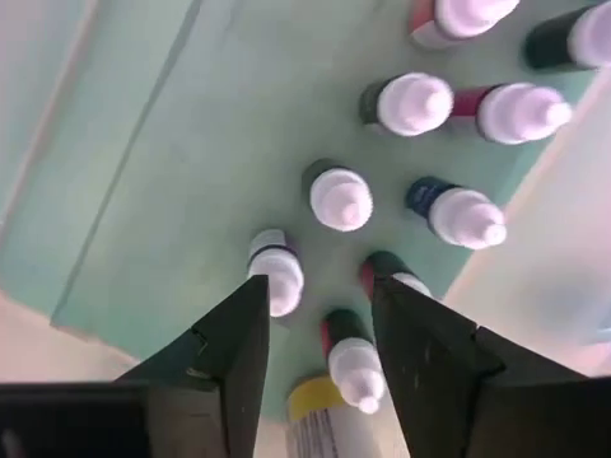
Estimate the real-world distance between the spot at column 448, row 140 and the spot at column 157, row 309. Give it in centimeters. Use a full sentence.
Going straight from the spot at column 448, row 140 to the spot at column 157, row 309 covers 13.2 centimeters.

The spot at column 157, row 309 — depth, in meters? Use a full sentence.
Measured from the camera, the spot at column 157, row 309 is 0.165 meters away.

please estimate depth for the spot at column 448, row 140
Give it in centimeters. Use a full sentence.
Relative to the camera, the spot at column 448, row 140 sits at a depth of 15.8 centimeters.

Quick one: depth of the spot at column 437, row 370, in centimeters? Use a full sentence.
Seen from the camera, the spot at column 437, row 370 lies at a depth of 7.3 centimeters.

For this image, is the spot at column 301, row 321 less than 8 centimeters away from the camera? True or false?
false

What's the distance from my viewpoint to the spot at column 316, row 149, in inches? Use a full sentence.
The spot at column 316, row 149 lies at roughly 6.1 inches from the camera.

